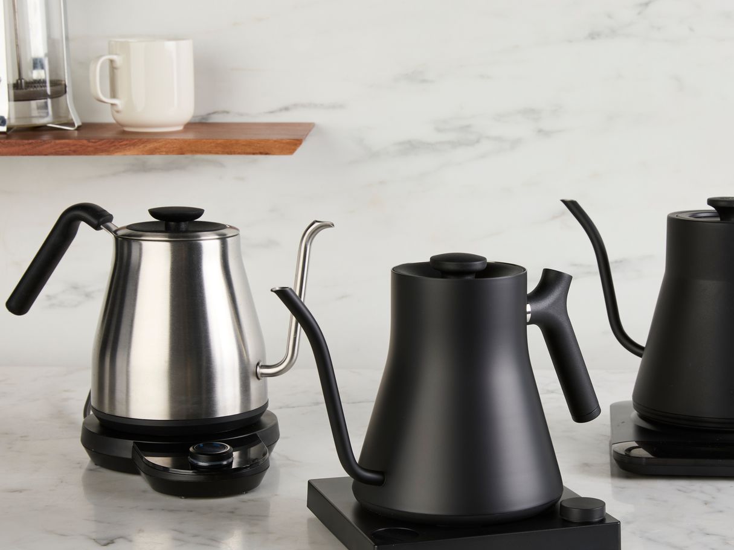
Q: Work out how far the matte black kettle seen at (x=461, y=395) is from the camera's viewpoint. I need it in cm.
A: Approx. 120 cm.
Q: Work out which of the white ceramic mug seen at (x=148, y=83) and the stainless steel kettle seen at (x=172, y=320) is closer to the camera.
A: The stainless steel kettle.
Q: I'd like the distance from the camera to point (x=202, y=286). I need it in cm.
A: Approx. 143 cm.
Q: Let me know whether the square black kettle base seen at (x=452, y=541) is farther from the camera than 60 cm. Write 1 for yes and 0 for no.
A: 1
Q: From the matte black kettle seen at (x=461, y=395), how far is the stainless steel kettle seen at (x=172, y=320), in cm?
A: Approx. 35 cm.
